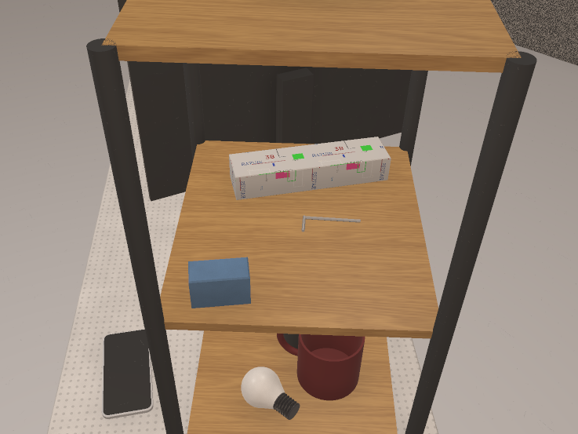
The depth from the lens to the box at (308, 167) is 737 millimeters.
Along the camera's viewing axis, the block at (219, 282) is 597 millimeters out.
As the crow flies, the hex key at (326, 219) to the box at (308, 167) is 67 millimeters.
